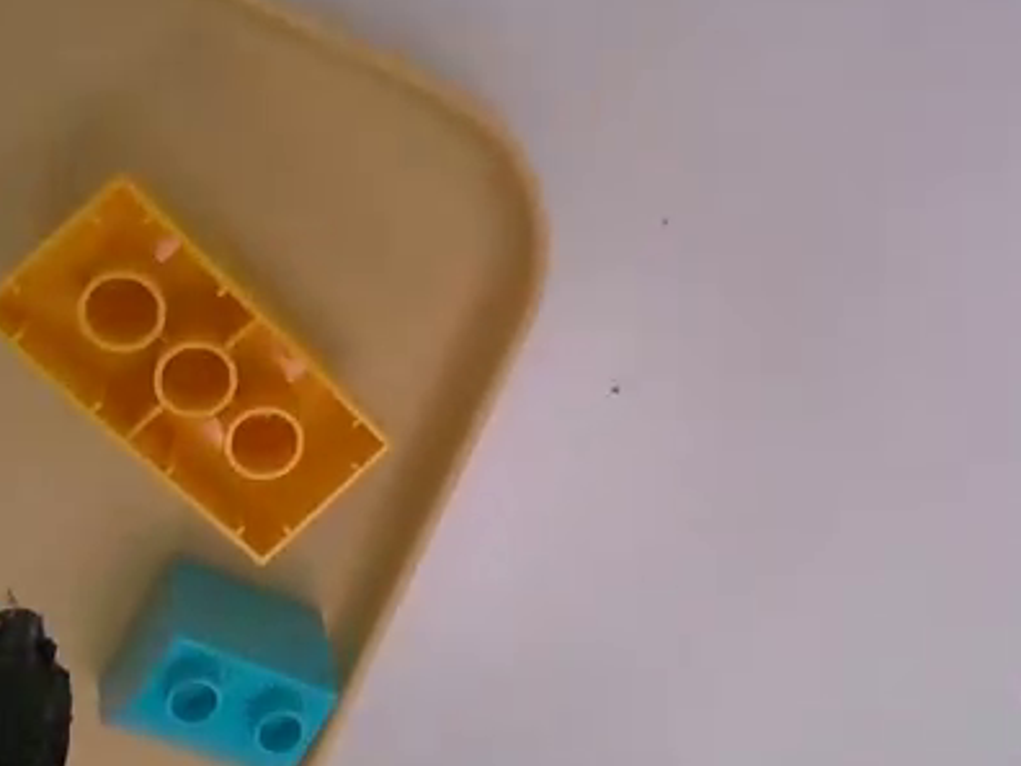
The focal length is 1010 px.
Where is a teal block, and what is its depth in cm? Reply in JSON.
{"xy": [225, 664], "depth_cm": 17.5}
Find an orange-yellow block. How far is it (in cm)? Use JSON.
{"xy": [192, 370], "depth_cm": 17.1}
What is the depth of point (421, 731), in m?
0.22
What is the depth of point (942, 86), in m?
0.22
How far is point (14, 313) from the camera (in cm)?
15.9
